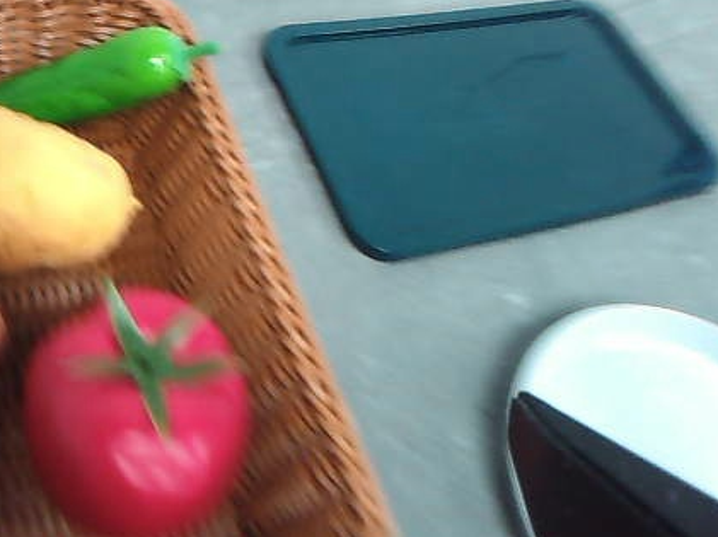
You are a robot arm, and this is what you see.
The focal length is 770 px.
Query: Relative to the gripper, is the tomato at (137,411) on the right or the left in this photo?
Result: left
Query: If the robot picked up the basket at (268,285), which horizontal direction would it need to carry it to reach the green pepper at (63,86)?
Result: left
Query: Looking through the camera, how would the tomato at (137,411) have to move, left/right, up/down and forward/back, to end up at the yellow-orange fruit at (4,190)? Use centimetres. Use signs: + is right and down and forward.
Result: -5.6, -7.2, 4.5
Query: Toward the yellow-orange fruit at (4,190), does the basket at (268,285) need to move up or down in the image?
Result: up
